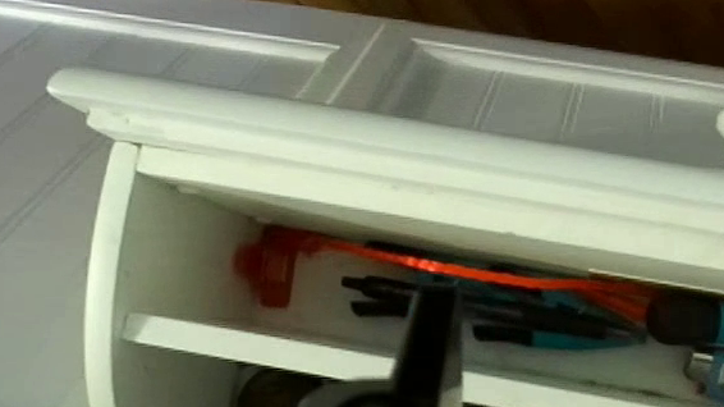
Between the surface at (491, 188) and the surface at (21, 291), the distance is 11 inches.
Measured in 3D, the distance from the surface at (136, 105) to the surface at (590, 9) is 37 inches.
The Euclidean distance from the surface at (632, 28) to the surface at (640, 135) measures 27 inches.
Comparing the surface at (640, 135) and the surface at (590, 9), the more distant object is the surface at (590, 9).
